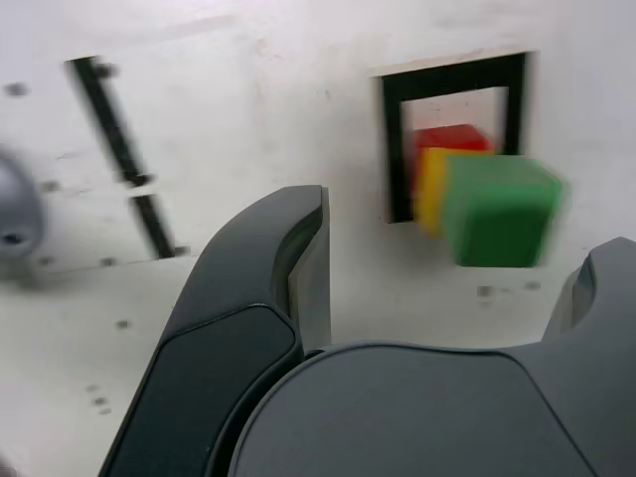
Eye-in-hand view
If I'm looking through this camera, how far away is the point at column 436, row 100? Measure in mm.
Roughly 250 mm.

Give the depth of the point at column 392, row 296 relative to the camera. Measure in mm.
The point at column 392, row 296 sits about 328 mm away.

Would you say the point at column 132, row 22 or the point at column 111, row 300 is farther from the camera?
The point at column 111, row 300 is more distant.

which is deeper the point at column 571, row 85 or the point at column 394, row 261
The more distant is the point at column 394, row 261.

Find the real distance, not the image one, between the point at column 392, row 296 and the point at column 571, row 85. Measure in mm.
It's about 195 mm.

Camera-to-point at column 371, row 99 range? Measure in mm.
Roughly 251 mm from the viewpoint.

